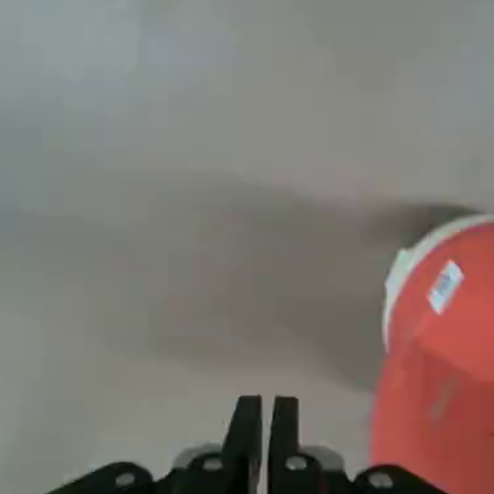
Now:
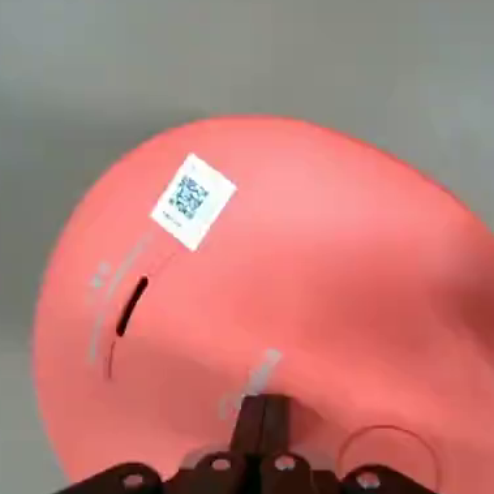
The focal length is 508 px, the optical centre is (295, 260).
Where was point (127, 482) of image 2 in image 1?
on the gripper
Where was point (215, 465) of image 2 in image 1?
on the gripper
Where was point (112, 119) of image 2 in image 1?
[345, 211]
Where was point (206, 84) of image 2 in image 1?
[414, 177]
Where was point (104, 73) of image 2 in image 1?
[338, 180]
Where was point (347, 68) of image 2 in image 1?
out of view
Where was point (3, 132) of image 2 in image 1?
[266, 230]
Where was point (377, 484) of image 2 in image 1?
on the gripper
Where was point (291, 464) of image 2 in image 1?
on the gripper
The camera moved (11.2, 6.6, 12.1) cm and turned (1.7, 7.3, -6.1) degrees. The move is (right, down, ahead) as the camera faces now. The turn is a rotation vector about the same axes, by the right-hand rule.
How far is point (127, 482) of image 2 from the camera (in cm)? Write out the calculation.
Same point in image 1: it moves with the camera, so can't triangulate
Estimated depth: about 10.3 cm
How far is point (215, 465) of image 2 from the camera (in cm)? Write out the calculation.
Same point in image 1: it moves with the camera, so can't triangulate
Estimated depth: about 10.9 cm
